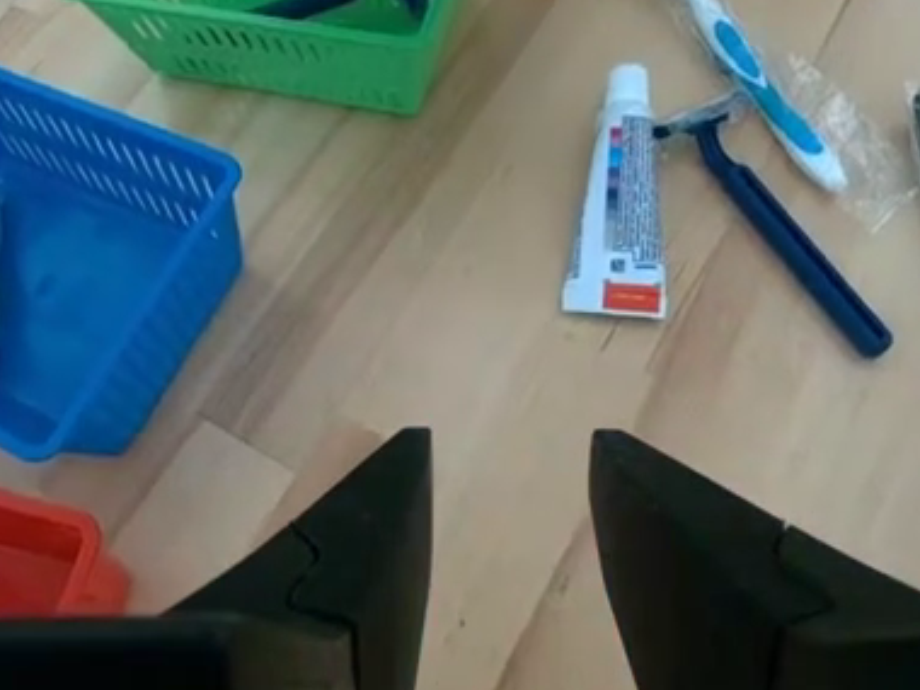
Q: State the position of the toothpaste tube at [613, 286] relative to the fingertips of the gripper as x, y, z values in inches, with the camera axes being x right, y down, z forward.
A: (2.0, -1.4, 6.9)
